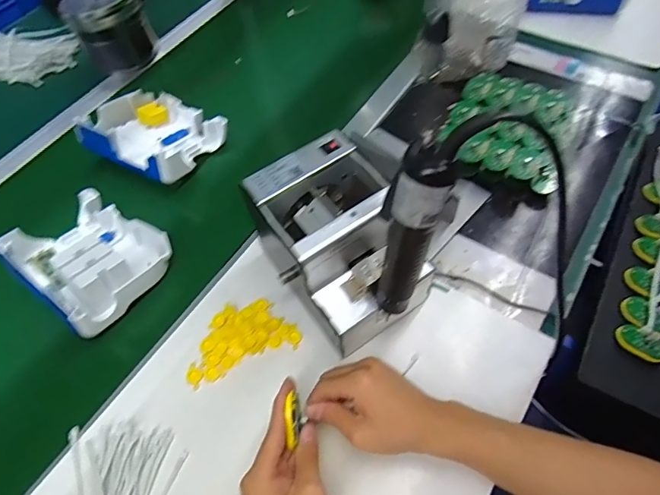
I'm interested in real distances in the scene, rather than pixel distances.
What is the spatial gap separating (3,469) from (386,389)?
22.74 inches

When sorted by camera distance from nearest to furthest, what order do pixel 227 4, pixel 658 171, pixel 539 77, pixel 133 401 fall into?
1. pixel 133 401
2. pixel 658 171
3. pixel 539 77
4. pixel 227 4

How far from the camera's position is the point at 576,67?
2.449 feet

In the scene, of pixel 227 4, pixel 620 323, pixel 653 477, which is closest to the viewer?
pixel 653 477

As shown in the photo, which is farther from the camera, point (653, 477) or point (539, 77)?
point (539, 77)

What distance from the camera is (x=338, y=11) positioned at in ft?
3.233

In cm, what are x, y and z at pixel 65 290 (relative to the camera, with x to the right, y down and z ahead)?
(-32.9, 5.4, 56.8)

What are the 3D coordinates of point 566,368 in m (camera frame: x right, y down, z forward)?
(0.353, 0.180, 0.675)

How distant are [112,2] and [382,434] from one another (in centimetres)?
79.5

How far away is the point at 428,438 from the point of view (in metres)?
0.403

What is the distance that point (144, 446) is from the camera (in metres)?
0.474

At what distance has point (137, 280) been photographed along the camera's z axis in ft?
1.835

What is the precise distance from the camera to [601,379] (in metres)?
0.526

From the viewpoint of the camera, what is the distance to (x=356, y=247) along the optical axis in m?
0.495

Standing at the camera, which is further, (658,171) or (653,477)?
(658,171)

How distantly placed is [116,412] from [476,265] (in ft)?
1.475

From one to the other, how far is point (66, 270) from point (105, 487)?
241 millimetres

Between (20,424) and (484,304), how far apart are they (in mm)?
678

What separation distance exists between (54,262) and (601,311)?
0.675 meters

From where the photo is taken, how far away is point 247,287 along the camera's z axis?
1.887 ft

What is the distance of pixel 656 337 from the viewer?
1.766 ft

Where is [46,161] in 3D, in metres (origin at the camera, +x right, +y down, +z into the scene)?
(-0.455, -0.138, 0.731)

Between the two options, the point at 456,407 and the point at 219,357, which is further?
the point at 219,357
